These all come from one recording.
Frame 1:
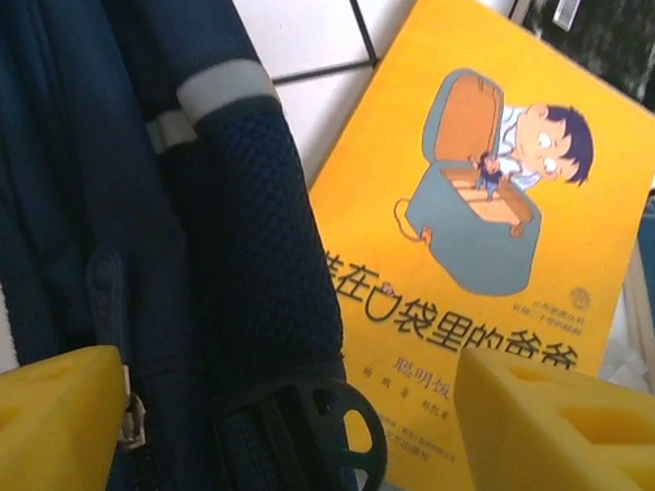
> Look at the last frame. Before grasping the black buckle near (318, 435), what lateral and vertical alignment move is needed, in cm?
0.6 cm right / 2.1 cm down
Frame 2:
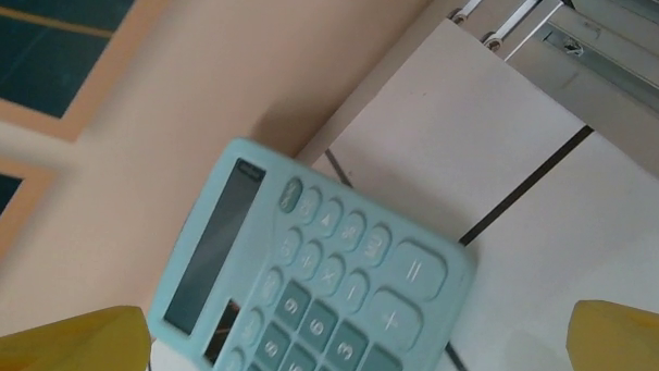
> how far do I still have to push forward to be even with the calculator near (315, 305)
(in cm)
7.4 cm
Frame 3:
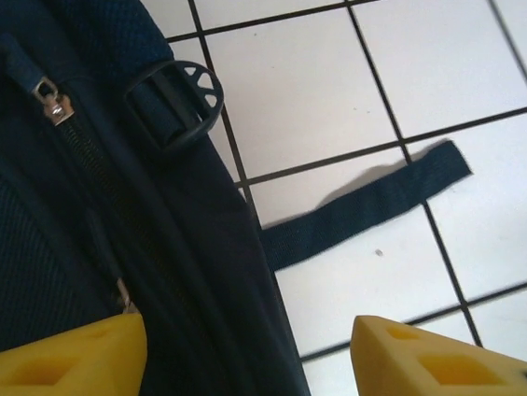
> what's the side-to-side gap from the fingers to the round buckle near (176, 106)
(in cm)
2.7 cm left
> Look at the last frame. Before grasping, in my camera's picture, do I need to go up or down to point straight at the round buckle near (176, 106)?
up
